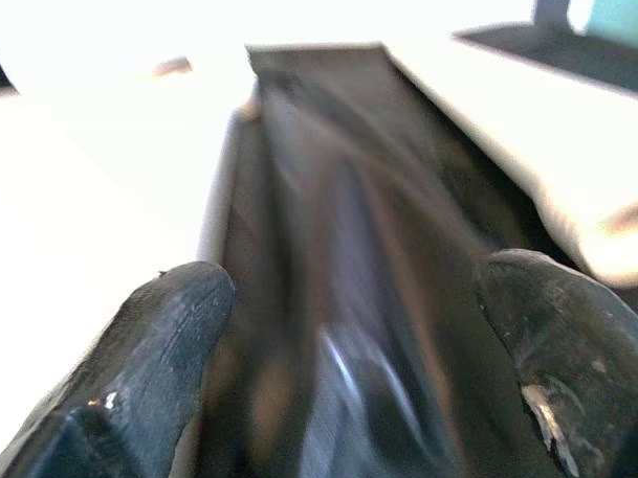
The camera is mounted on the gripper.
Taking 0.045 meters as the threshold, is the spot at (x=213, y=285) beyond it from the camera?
yes
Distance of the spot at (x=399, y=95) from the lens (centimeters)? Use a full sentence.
The estimated depth of the spot at (x=399, y=95) from the camera is 32.9 centimeters.
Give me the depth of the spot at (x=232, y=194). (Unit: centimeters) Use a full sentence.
Measured from the camera, the spot at (x=232, y=194) is 21.9 centimeters away.
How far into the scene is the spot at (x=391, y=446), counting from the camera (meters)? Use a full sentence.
Looking through the camera, the spot at (x=391, y=446) is about 0.106 meters away.
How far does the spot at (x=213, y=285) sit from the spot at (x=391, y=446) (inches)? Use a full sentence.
The real-world distance between the spot at (x=391, y=446) and the spot at (x=213, y=285) is approximately 2.4 inches.
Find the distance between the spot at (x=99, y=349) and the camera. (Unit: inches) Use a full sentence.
Seen from the camera, the spot at (x=99, y=349) lies at a depth of 2.5 inches.
